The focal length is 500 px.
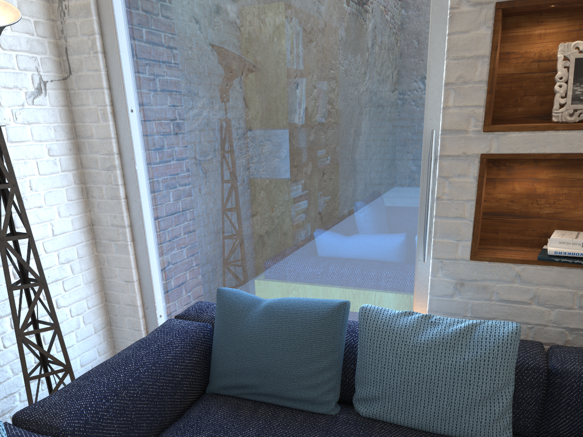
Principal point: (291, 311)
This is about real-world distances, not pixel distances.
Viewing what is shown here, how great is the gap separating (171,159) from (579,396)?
6.62 feet

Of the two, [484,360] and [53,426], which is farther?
[484,360]

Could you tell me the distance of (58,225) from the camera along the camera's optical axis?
2477mm

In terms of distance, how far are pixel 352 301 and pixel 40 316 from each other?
5.01ft

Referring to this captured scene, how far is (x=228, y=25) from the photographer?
2.12 meters

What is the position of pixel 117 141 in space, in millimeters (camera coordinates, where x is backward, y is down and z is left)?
(-2464, -839, 863)

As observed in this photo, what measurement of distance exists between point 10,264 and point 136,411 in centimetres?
116

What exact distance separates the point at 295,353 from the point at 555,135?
109 cm

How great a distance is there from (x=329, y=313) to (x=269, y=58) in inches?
45.8

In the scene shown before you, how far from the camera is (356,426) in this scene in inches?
65.9

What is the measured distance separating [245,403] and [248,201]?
3.36 ft

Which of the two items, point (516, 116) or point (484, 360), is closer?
point (484, 360)

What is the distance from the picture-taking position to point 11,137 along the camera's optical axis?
2191 millimetres

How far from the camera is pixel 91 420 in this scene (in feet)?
4.69

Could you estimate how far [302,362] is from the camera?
5.67ft

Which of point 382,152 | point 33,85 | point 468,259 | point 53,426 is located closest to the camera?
point 53,426

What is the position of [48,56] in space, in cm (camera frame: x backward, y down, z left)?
(-232, -119, 114)

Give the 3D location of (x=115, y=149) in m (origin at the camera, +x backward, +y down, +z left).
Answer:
(-2.46, -0.80, 0.87)

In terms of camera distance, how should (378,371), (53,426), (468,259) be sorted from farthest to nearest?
1. (468,259)
2. (378,371)
3. (53,426)

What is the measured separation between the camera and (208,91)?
7.40 feet

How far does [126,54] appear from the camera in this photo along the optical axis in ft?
7.66

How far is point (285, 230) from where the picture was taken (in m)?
2.35

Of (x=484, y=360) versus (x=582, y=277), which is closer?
(x=484, y=360)
